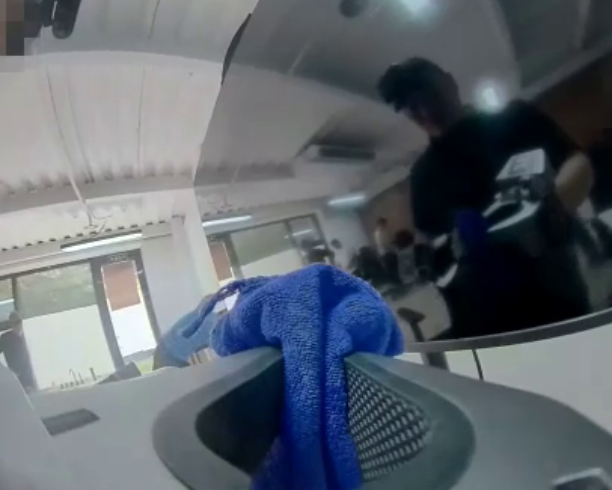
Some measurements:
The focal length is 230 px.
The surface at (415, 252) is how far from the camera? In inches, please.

The camera is 8.9 inches from the surface at (415, 252).

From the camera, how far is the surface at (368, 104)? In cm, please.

23.2 centimetres, roughly.

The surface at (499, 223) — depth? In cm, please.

I'd say 15.3 centimetres.

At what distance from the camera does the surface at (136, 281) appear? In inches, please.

Depth: 141.3 inches.

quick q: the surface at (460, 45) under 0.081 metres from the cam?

No.

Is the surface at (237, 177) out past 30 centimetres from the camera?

Yes.

